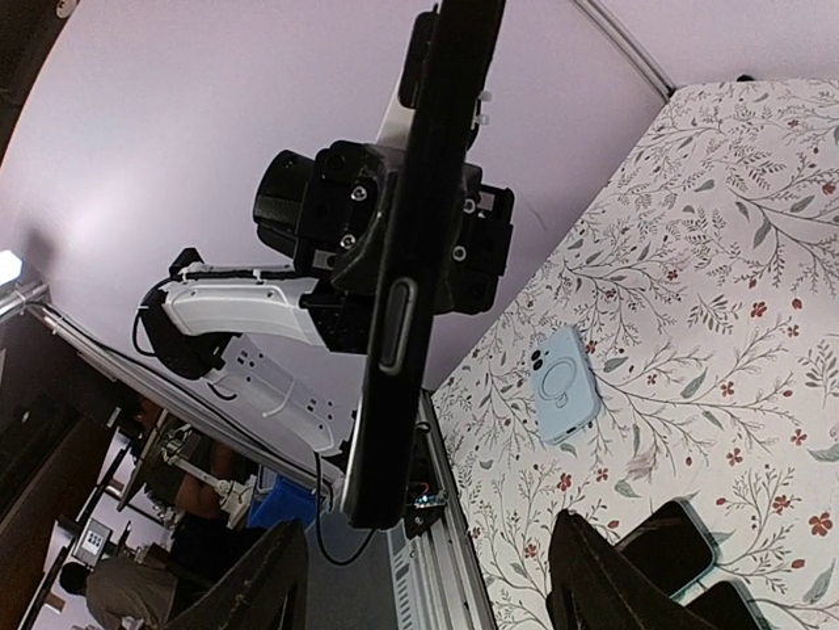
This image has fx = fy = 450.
The gripper's remaining advance to be level with the black phone at (669, 547) is 106 mm.
In the wrist camera view, aligning the jaws with the black phone at (669, 547) takes a move of 186 mm to the right and 188 mm down.
The phone case at (566, 397) lies at roughly 469 mm from the camera.
To be in line with the phone case at (566, 397), the fingertips should slide 160 mm to the right.
